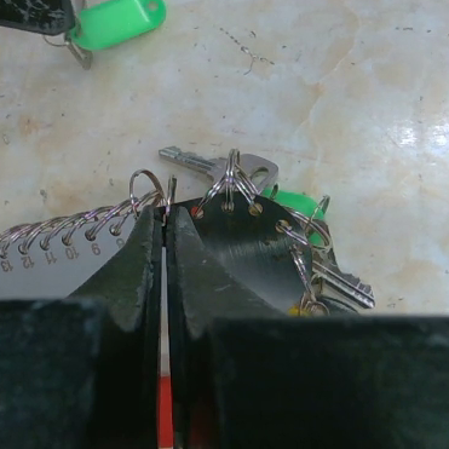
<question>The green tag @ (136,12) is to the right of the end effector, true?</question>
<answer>no</answer>
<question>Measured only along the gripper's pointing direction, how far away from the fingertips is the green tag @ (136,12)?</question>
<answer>about 10.9 cm</answer>
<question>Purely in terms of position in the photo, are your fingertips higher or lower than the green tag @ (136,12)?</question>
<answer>lower</answer>
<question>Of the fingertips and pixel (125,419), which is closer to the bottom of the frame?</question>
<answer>pixel (125,419)</answer>
